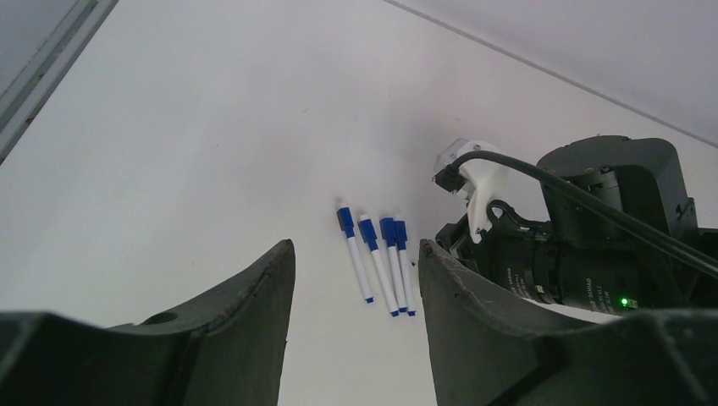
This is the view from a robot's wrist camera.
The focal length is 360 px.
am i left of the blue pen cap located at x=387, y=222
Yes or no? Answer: yes
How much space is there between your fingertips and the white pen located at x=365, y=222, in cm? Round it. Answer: 25 centimeters
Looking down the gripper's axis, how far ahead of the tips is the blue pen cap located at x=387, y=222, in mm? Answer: 164 millimeters
